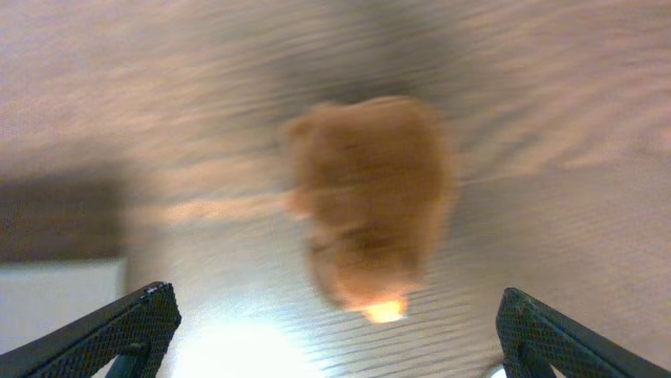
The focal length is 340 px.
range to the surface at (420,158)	0.17 m.
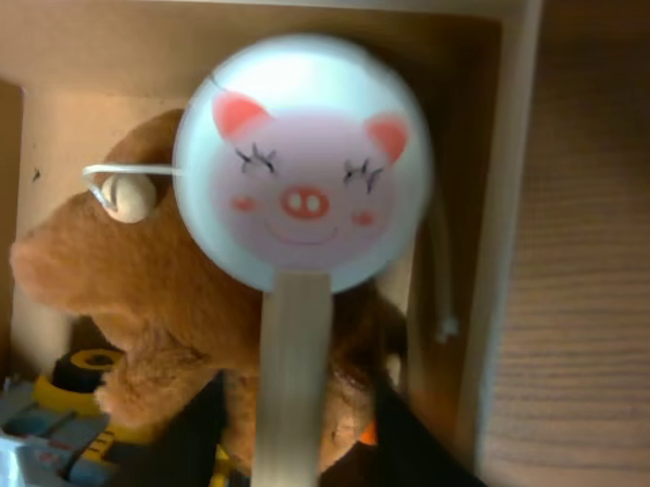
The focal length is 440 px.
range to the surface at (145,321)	0.10 m.
